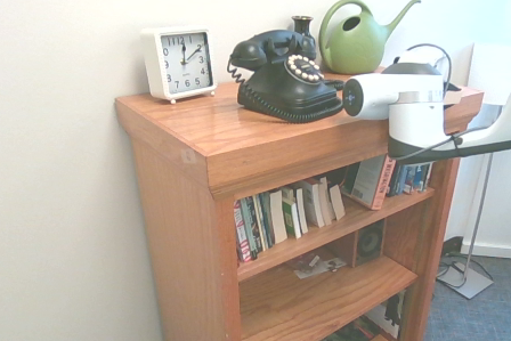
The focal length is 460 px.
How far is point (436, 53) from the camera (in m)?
0.904
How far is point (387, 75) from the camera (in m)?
0.808
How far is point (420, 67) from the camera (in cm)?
77.5
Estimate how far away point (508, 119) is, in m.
0.699
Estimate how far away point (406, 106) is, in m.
0.787
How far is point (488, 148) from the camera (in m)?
0.735
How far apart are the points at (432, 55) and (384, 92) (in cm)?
18.1
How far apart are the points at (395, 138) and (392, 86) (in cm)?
9.1
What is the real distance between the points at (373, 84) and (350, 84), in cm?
4.6
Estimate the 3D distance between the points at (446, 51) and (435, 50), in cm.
2.9
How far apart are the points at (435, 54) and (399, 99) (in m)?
0.182
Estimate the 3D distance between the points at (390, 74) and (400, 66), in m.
0.022
